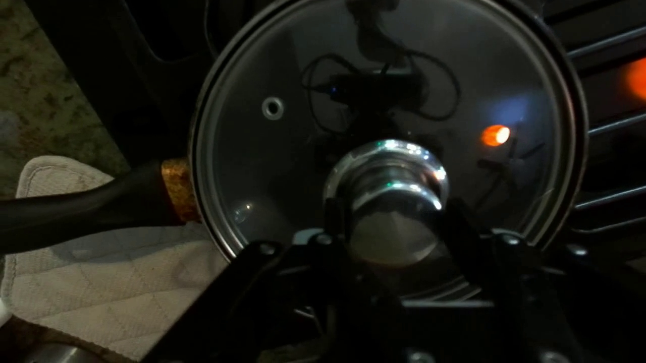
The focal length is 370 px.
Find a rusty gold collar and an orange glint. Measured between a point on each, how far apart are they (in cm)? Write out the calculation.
Rusty gold collar: pixel (177, 189), depth ≈ 19.3 cm
Orange glint: pixel (496, 135), depth ≈ 18.4 cm
Difference in the image plane ≈ 16.4 cm
Depth difference = 19.3 - 18.4 = 0.9 cm
Total distance = sqrt(difference in the image plane^2 + depth difference^2) = sqrt(16.4^2 + 0.9^2) = 16.4 cm
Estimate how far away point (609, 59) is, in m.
0.248
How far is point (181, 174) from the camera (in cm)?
19.2
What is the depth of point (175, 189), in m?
0.193
